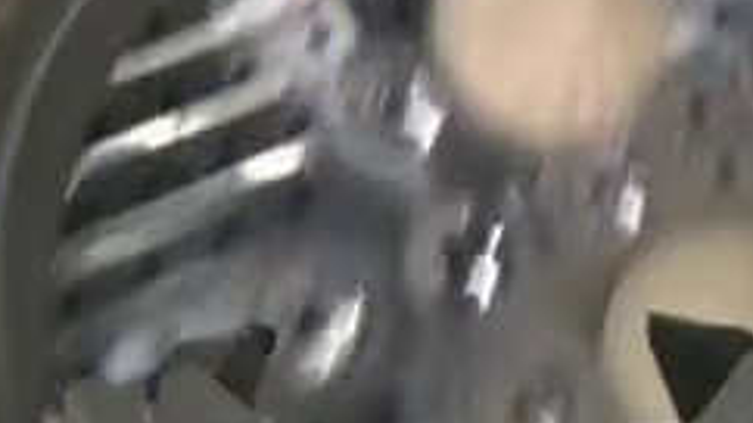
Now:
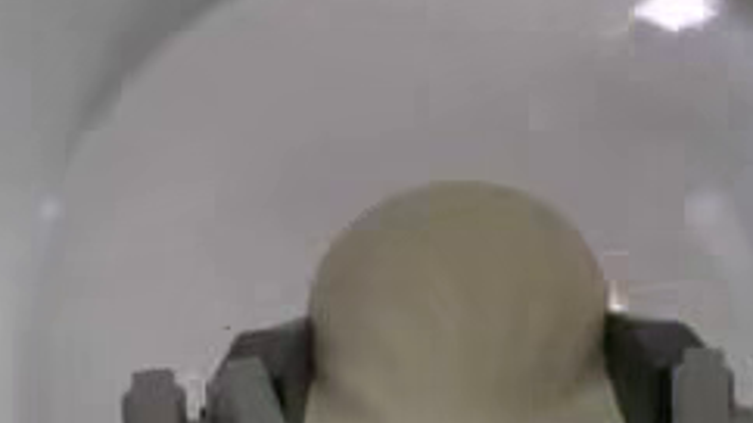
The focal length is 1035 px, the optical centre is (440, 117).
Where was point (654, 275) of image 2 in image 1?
out of view
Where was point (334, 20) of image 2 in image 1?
out of view
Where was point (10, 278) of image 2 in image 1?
out of view
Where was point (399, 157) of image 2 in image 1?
out of view
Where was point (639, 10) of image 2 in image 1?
out of view
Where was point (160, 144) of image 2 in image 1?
out of view
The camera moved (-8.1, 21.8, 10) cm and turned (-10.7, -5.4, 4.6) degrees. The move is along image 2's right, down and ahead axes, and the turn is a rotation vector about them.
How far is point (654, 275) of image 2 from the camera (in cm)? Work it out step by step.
Same point in image 1: out of view, so can't triangulate
Depth by eye ≈ 36.7 cm
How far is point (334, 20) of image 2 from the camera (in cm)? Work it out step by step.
Same point in image 1: out of view, so can't triangulate
Depth by eye ≈ 35.7 cm
